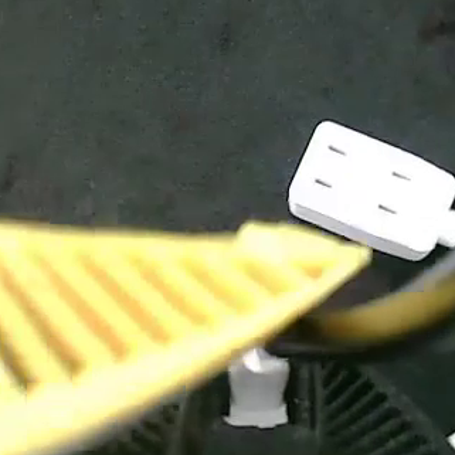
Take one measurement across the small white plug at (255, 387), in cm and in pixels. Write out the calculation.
Real size ≈ 1.1 cm
Edge pixels: (230, 386), (285, 389)
Apparent size = √((285 - 230)² + (389 - 386)²) = 55 px
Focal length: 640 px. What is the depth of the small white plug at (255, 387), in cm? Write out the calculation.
Distance from the camera = focal length × real size / apparent size = 640 × 1.1 / 55 = 12.8 cm
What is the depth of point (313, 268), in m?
0.079
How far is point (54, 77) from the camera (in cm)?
23.2
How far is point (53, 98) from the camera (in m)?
0.231
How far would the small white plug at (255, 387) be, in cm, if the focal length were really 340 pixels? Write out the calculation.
Distance from the camera = focal length × real size / apparent size = 340 × 1.1 / 55 = 6.8 cm
